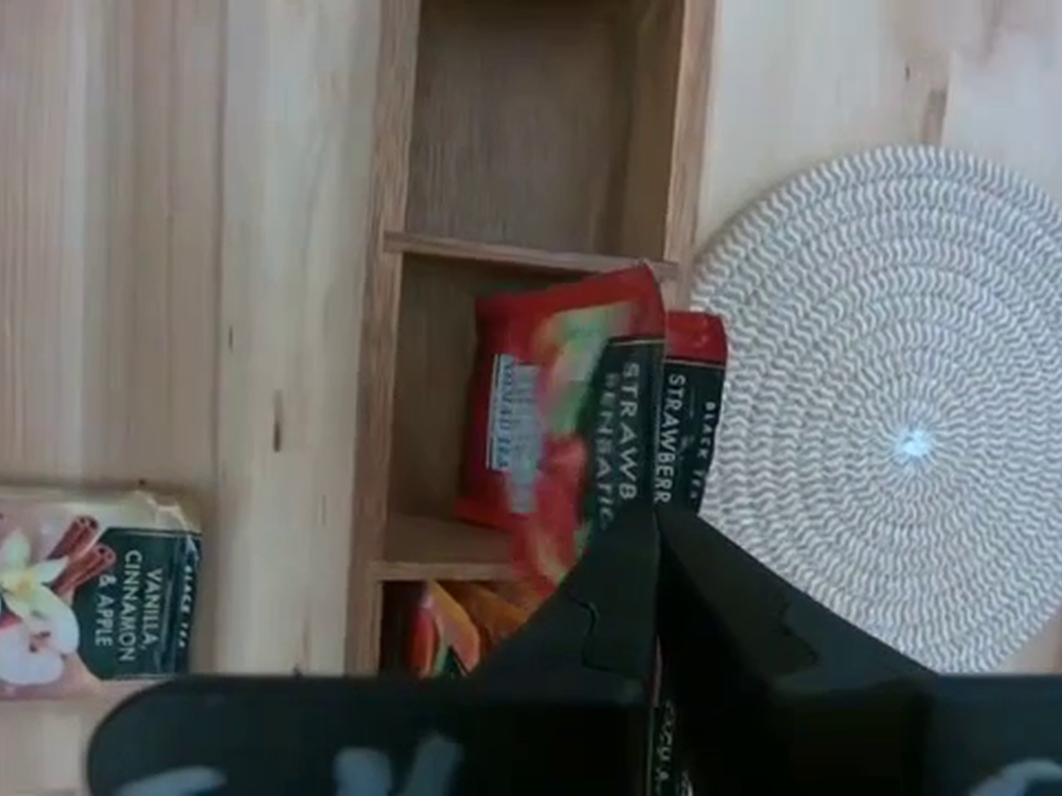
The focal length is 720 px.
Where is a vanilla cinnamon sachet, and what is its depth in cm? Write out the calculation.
Position in the image: (34, 578)
Edge pixels: (37, 489), (37, 697)
Span in the image = 697 − 489 = 208 px
Physical span ≈ 5.7 cm
Depth = focal length × physical span ÷ span in the image = 720 × 5.7 ÷ 208 = 19.7 cm
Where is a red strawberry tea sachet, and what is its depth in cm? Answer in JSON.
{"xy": [529, 489], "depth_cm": 17.9}
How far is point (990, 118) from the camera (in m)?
0.255
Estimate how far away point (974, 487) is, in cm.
26.1
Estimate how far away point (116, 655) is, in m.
0.198
